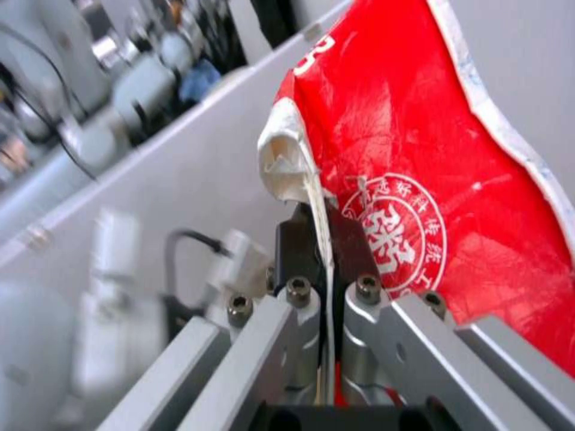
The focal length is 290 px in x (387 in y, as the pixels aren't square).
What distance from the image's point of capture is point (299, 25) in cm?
109.1

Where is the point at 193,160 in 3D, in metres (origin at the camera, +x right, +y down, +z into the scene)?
(-0.222, -0.098, 0.688)

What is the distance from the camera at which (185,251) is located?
751 mm

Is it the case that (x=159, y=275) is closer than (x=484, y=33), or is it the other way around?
(x=484, y=33)

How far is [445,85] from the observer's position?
139 millimetres

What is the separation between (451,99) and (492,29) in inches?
21.25

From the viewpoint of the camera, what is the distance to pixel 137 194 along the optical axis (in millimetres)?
656

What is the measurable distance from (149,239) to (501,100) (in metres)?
0.80

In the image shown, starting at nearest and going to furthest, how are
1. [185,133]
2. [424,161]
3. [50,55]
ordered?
[424,161] < [185,133] < [50,55]

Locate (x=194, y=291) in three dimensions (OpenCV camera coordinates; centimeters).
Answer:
(-25.6, 15.7, 79.7)

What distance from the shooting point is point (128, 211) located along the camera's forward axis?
0.66 m

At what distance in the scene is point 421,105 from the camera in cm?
14.3

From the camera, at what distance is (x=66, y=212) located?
610 mm

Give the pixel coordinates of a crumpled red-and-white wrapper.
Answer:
(430, 174)

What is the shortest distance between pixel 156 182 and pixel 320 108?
23.99 inches

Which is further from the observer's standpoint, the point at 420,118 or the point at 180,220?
the point at 180,220

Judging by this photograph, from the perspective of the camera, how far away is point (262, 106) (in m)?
0.72
